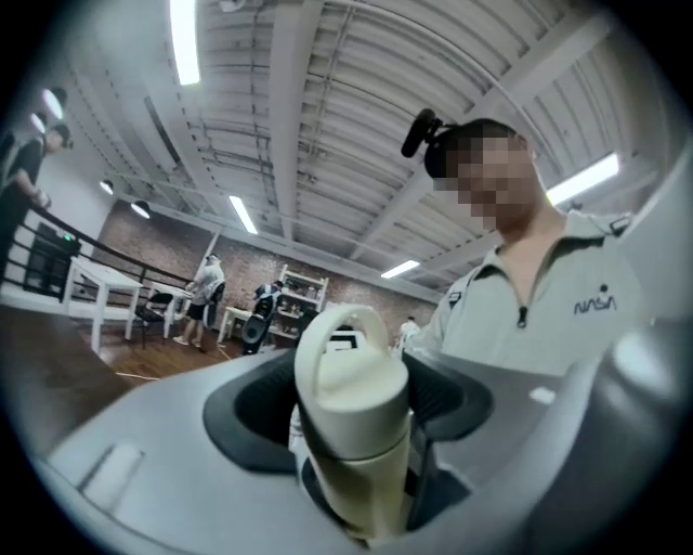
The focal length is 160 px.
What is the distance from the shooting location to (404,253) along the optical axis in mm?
3622

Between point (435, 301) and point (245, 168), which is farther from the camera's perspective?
point (435, 301)

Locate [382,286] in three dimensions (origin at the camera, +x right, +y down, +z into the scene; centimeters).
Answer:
(98.4, 43.5, 453.9)

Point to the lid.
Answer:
(353,379)

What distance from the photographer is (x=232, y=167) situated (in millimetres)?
2088

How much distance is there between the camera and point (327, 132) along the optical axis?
1.44 m

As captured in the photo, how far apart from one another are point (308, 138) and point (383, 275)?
2.94 meters

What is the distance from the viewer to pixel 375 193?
2.19 metres

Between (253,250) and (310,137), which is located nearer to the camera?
(310,137)

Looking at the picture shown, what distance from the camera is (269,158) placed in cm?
188.5

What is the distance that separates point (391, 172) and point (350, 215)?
1.14 metres

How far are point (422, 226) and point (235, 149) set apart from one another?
3168 mm

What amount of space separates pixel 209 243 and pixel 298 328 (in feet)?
10.21

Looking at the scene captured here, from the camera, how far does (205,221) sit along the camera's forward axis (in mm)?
3334

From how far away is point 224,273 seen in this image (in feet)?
11.01

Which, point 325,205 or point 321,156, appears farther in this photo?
point 325,205

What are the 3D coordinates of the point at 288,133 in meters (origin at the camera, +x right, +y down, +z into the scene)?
(-0.599, -1.387, 1.300)

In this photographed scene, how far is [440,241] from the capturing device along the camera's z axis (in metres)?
2.83
